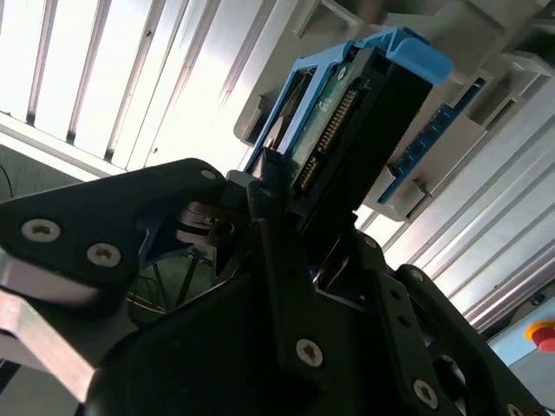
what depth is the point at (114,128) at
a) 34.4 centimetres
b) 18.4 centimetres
a)
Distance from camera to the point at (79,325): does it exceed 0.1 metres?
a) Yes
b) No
b)
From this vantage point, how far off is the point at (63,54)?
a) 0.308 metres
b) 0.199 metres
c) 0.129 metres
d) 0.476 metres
a)
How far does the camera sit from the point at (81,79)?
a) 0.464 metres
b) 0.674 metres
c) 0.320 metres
c)
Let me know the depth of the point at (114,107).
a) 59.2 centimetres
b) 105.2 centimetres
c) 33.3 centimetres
c)
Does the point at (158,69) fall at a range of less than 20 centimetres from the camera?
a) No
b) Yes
a)
